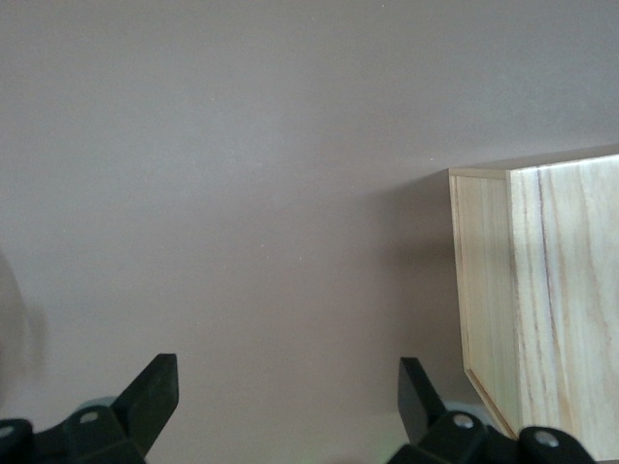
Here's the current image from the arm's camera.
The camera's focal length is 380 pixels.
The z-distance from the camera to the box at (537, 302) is 392 millimeters.
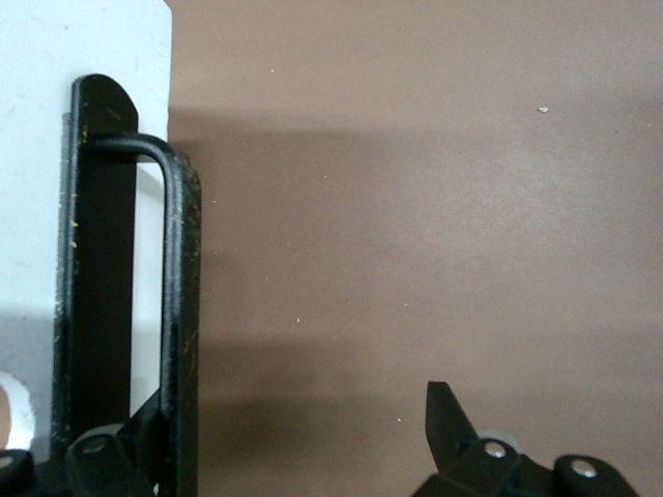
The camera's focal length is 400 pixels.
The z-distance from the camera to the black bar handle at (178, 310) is 126 millimeters.
